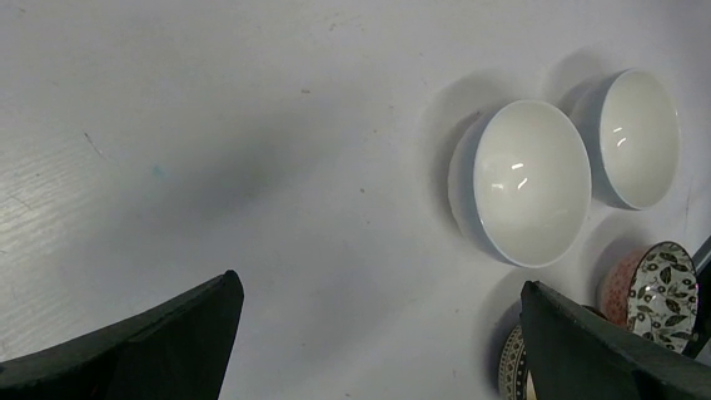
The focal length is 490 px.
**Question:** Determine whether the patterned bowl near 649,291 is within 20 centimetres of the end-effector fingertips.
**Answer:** no

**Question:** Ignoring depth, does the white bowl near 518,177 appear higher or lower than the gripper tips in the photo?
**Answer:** higher

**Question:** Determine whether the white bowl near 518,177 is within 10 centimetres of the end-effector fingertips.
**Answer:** no

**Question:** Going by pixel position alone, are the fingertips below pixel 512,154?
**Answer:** yes

